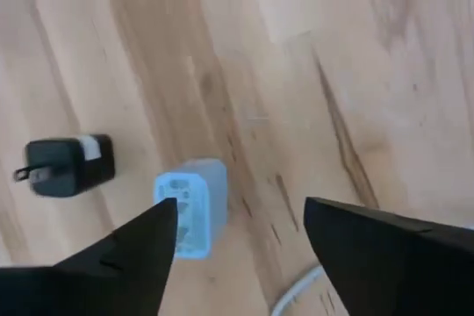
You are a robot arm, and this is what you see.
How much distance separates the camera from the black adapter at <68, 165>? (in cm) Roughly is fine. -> 15
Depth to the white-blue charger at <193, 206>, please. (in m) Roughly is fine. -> 0.13
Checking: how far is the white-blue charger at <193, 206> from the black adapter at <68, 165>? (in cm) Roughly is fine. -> 7
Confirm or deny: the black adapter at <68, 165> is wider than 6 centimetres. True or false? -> false
